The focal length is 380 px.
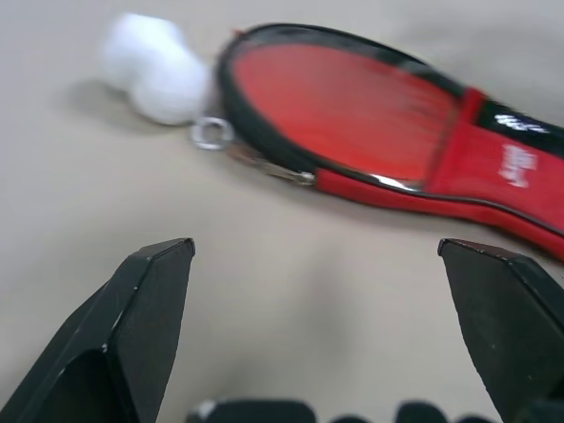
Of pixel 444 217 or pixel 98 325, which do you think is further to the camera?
pixel 444 217

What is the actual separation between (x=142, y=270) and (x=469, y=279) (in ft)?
0.240

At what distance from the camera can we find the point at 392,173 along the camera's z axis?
7.57 inches

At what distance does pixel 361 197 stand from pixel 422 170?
4.0cm

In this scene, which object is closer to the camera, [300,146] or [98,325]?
[98,325]

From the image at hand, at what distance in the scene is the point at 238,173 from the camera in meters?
0.199

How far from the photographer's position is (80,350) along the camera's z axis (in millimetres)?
57

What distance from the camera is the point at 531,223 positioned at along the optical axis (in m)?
0.185

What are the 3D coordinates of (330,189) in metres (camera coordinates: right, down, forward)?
(0.024, -0.011, 0.188)

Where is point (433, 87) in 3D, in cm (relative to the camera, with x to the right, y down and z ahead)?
(10.6, -8.7, 26.1)

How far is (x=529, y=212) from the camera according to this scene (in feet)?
0.615

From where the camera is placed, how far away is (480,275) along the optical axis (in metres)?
0.083

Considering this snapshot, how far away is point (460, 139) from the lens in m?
0.219

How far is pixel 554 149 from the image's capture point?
0.736ft

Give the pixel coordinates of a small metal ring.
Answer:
(211,132)

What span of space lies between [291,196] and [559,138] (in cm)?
17.7

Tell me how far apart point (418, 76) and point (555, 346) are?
24.3 cm
